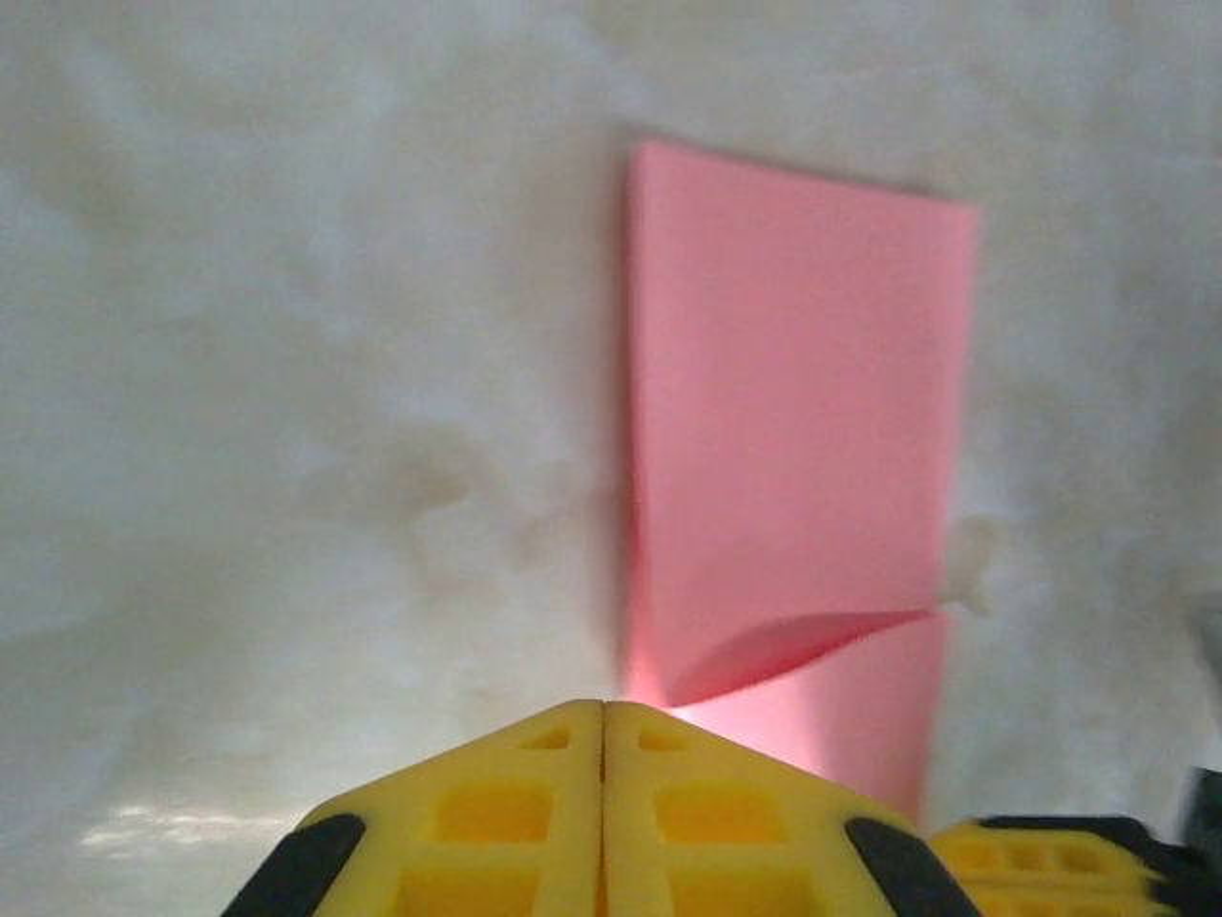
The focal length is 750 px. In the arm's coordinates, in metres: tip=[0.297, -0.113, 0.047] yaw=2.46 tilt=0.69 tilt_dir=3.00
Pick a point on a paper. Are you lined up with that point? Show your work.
Paper: at (799, 300)
Going straight down, the gripper lands at: (475, 649)
Offset right in the image ≈ 0.070 m
Offset up in the image ≈ 0.061 m
Image right, in the arm's axes = (cos(yaw), sin(yaw)) = (cos(2.46), sin(2.46)) = (-0.777, 0.630)
Image up, in the arm's axes = (-sin(yaw), cos(yaw)) = (-0.630, -0.777)
Move = offset right · image right + offset up · image up = 0.070 · (-0.777, 0.630) + 0.061 · (-0.630, -0.777) = (-0.093, -0.003) m
Goal = tip + move = (0.297, -0.113) + (-0.093, -0.003) = (0.204, -0.116) m
Length of the move = √((-0.093)² + (-0.003)²) = 0.093 m
Lined up (within 0.02 m)? 0.093 ≥ 0.02, so no
